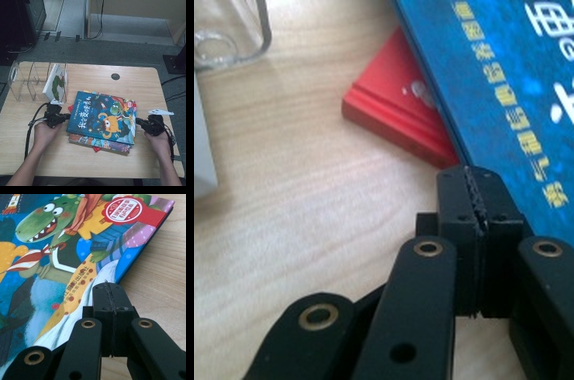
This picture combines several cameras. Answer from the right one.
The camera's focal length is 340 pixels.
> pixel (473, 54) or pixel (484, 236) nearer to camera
pixel (484, 236)
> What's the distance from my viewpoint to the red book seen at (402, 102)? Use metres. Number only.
0.127
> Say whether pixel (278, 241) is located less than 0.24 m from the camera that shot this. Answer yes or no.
yes
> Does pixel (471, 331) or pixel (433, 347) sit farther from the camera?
pixel (471, 331)
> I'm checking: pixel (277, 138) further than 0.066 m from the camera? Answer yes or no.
yes
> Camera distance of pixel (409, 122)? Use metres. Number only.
0.125
